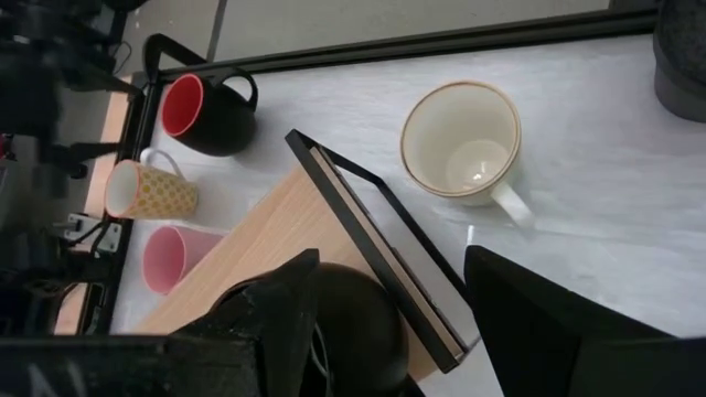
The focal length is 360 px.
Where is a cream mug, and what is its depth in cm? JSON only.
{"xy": [463, 139], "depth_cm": 36.9}
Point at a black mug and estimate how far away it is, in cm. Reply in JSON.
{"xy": [353, 324], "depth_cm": 16.8}
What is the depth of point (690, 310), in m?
0.290
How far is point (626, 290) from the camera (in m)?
0.311
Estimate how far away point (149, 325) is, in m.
0.354
